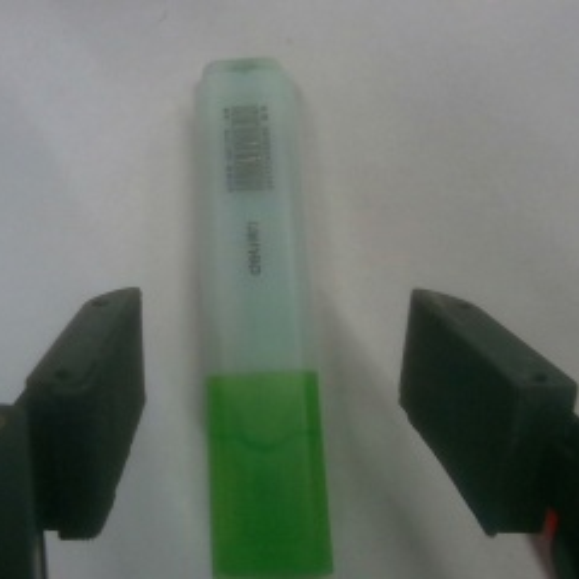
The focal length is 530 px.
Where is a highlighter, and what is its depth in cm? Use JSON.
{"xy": [259, 314], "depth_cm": 11.3}
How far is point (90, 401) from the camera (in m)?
0.067
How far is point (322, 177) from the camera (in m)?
0.137
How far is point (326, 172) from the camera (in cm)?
13.8
